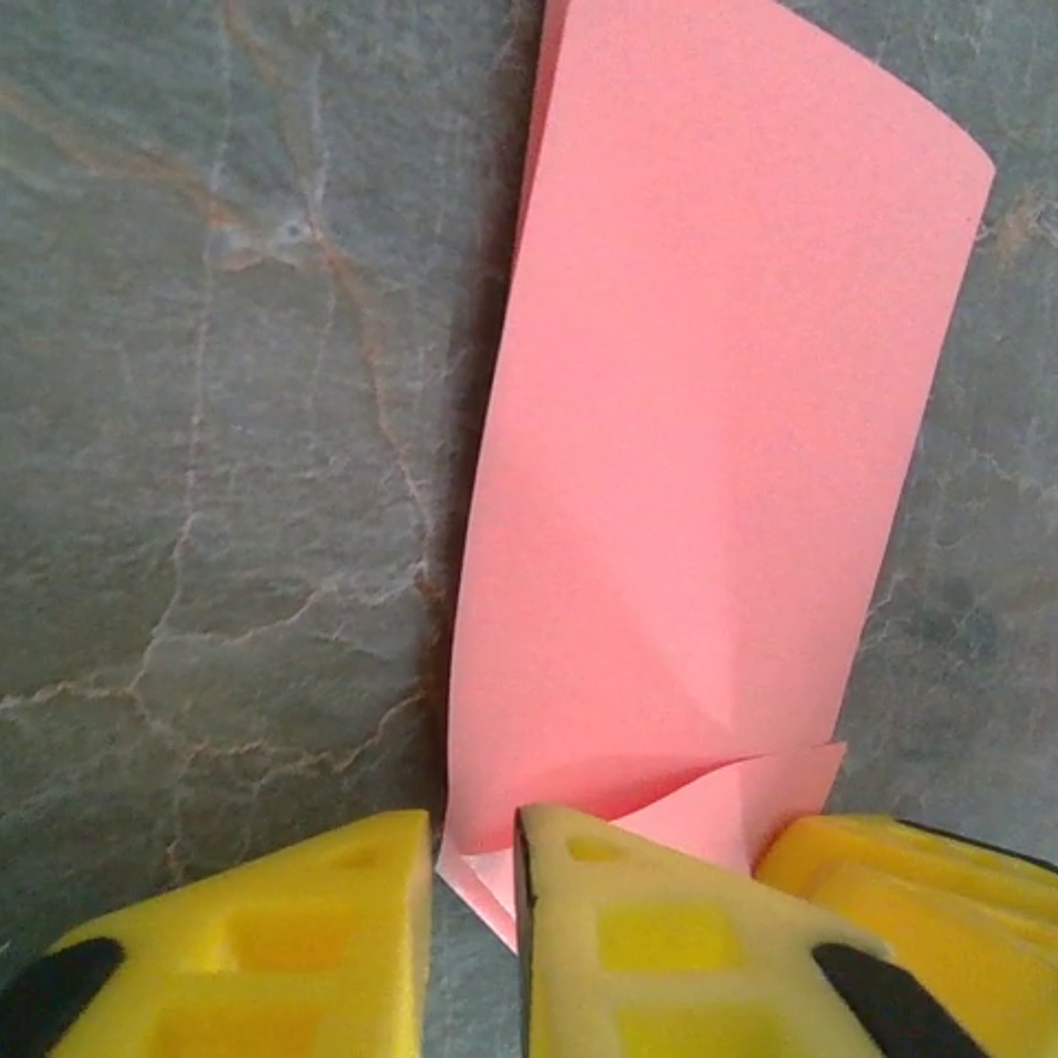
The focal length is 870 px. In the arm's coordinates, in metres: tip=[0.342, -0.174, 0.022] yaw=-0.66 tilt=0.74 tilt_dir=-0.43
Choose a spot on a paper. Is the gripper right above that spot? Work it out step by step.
Paper: at (748, 221)
Spot straight below the gripper: (418, 810)
Offset right in the image ≈ 0.055 m
Offset up in the image ≈ 0.066 m
Image right, in the arm's axes = (cos(yaw), sin(yaw)) = (cos(-0.66), sin(-0.66)) = (0.790, -0.613)
Image up, in the arm's axes = (-sin(yaw), cos(yaw)) = (0.613, 0.790)
Move = offset right · image right + offset up · image up = 0.055 · (0.790, -0.613) + 0.066 · (0.613, 0.790) = (0.084, 0.018) m
Goal = tip + move = (0.342, -0.174) + (0.084, 0.018) = (0.426, -0.156) m
Distance to move = √(0.084² + 0.018²) = 0.086 m
Lined up (within 0.02 m)? 0.086 ≥ 0.02, so no
